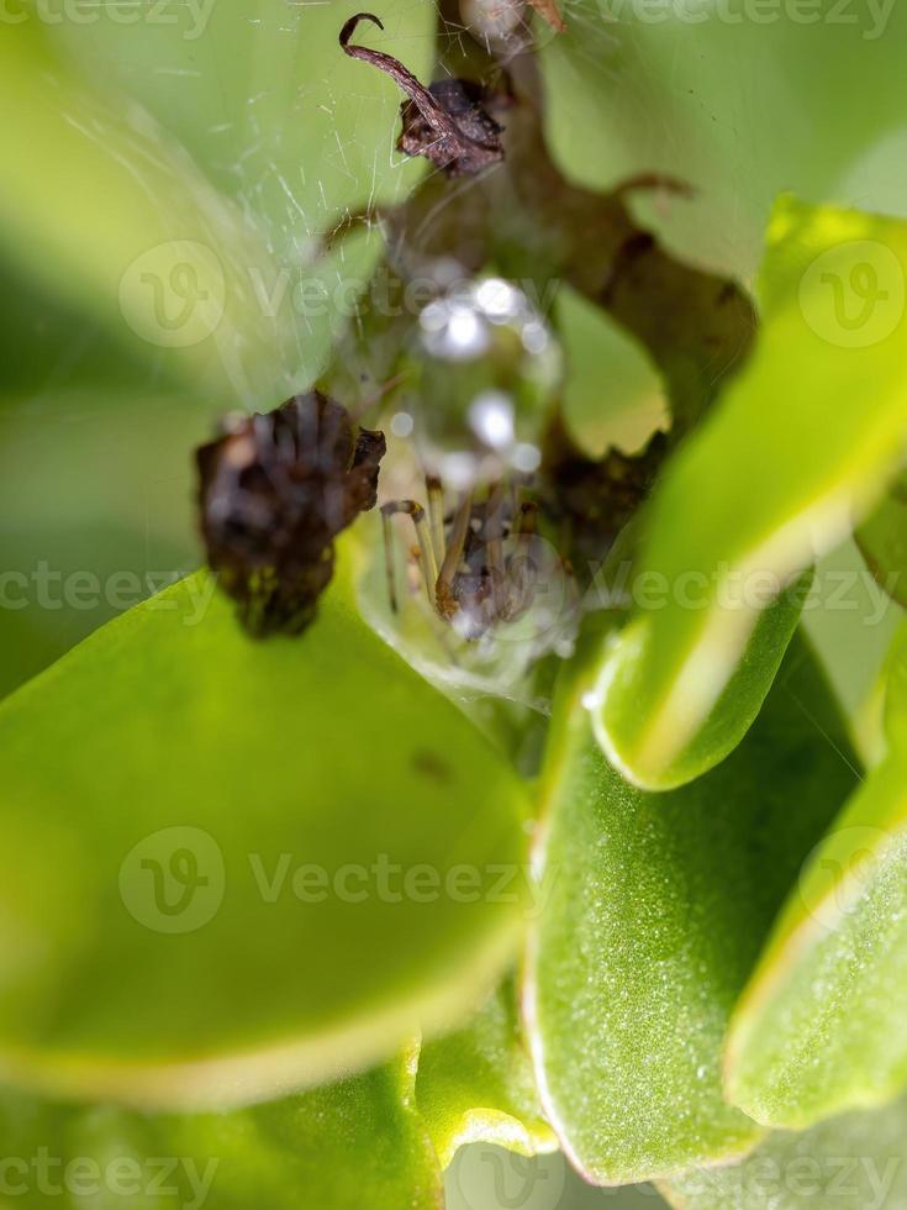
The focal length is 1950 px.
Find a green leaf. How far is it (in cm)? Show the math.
Location: (666, 925)
Edge pixels: (585, 1173), (796, 640)
Apparent size = √((796 - 585)² + (1173 - 640)²) = 573 px
Physical size ≈ 1.6 cm
Depth = focal length · physical size / apparent size = 1950 · 1.6 / 573 = 5.4 cm
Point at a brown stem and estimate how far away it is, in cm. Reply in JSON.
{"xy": [405, 83], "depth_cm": 5.5}
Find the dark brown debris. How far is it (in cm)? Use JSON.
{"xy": [283, 506], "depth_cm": 5.5}
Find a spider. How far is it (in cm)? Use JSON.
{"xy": [470, 554], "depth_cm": 5.8}
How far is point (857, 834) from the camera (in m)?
0.047
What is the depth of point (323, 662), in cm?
5.4
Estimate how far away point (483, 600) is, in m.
0.059
